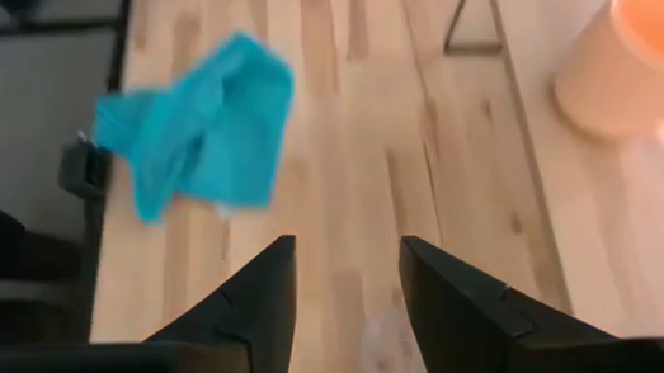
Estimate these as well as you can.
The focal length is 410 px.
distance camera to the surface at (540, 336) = 6.2 centimetres.
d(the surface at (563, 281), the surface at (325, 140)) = 28.4 centimetres.
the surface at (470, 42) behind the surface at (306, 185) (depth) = 6.9 centimetres.
